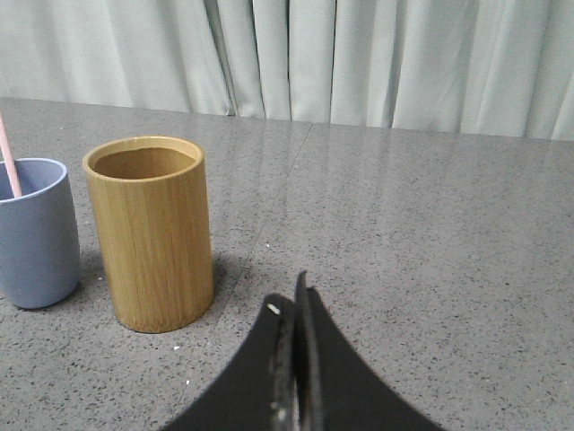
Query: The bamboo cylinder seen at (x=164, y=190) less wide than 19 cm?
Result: Yes
